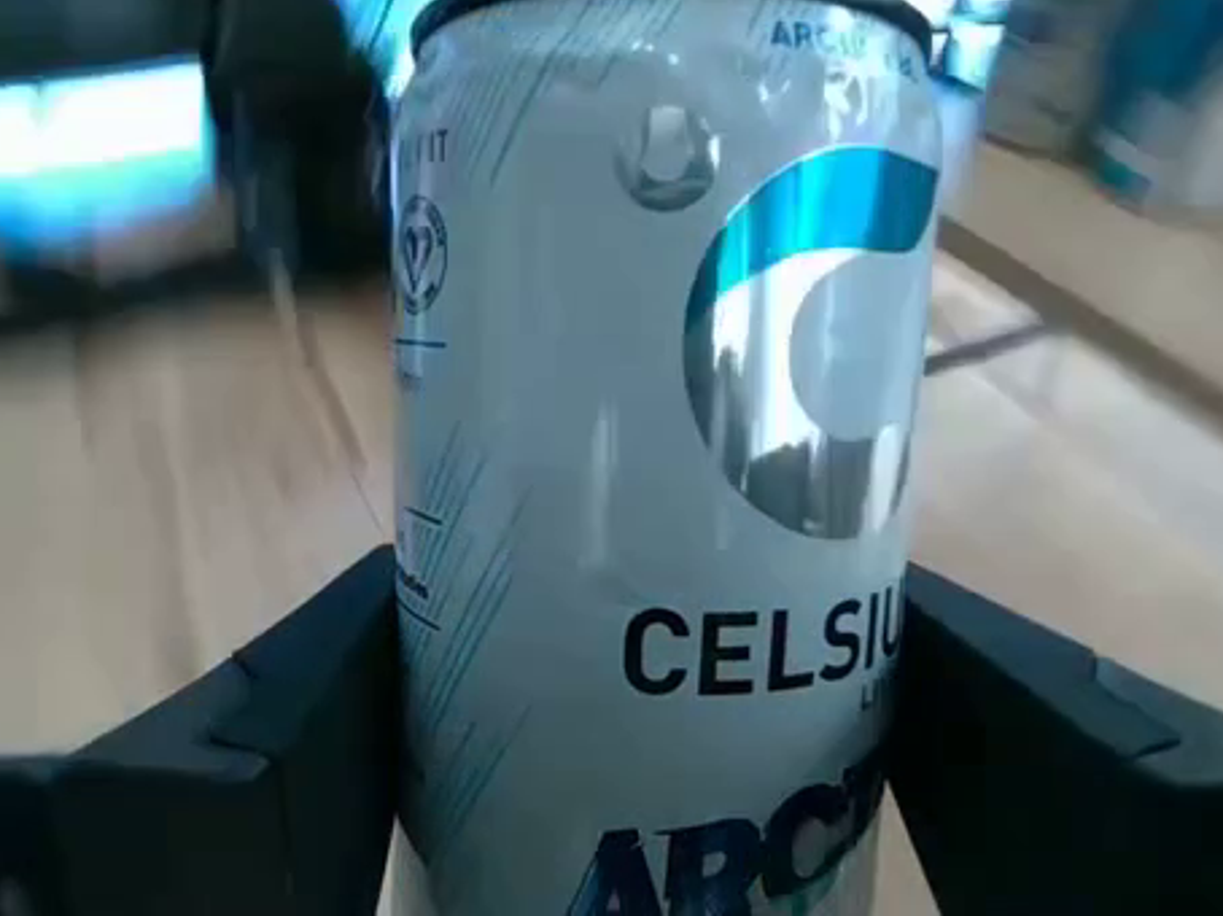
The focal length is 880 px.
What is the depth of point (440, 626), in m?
0.08
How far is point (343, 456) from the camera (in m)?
0.44
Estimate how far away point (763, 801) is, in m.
0.07
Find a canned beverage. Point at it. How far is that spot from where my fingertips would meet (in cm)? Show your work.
Where the fingertips would meet: pixel (657, 579), depth ≈ 10.9 cm
Canned beverage: pixel (666, 136), depth ≈ 6.5 cm
Forward = object depth - fingertip depth = 6.5 - 10.9 = -4.4 cm
Right of the fingertips ≈ -0.3 cm
Down from the fingertips ≈ -4.1 cm
Straight-line distance = √(forward² + right² + down²) = √((-4.4)² + (-0.3)² + (-4.1)²) = 6.0 cm
